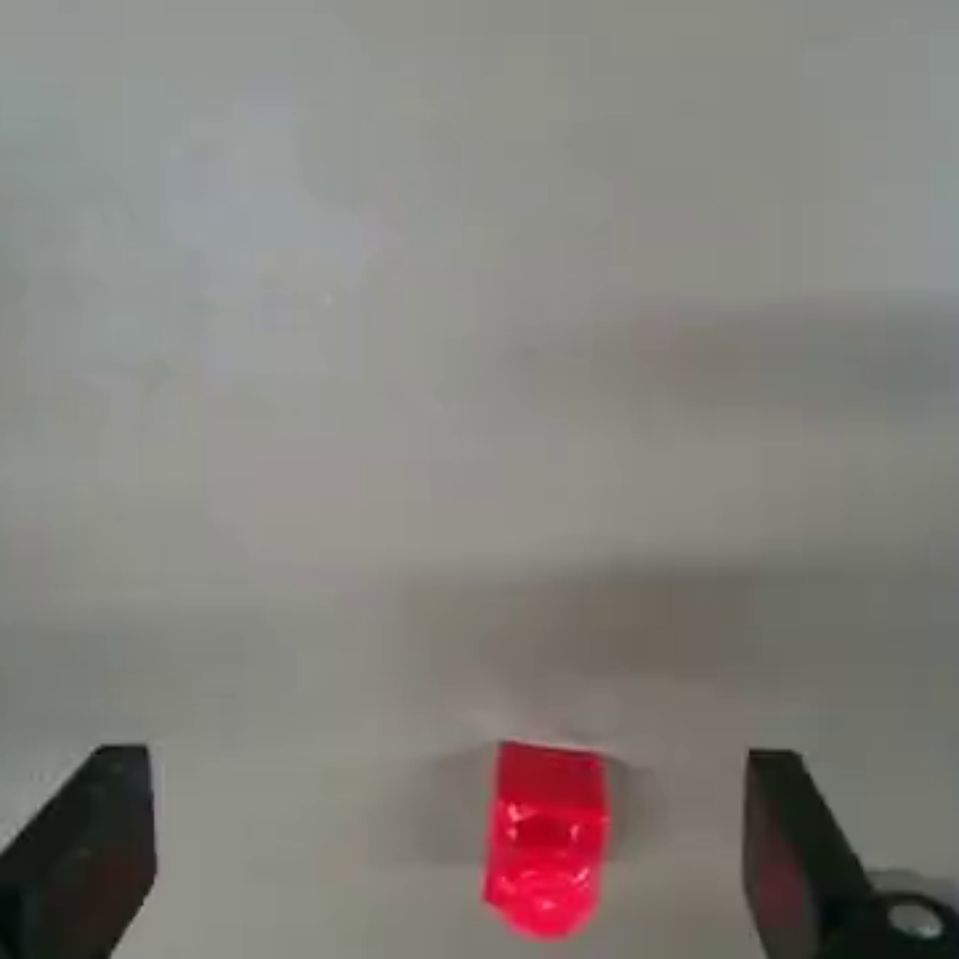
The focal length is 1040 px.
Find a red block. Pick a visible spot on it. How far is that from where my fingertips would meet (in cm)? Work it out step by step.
Where the fingertips would meet: at (454, 766), depth: about 15.6 cm
Red block: at (548, 790), depth: about 28.0 cm
Ahead = object depth - fingertip depth = 28.0 - 15.6 = 12.4 cm
Right of the fingertips: about 1.9 cm
Down from the fingertips: about 4.7 cm
Total distance = sqrt(ahead^2 + right^2 + down^2) = sqrt(12.4^2 + 1.9^2 + 4.7^2) = 13.4 cm
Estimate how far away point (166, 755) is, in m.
0.308
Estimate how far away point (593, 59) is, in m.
0.277
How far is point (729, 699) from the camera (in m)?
0.301
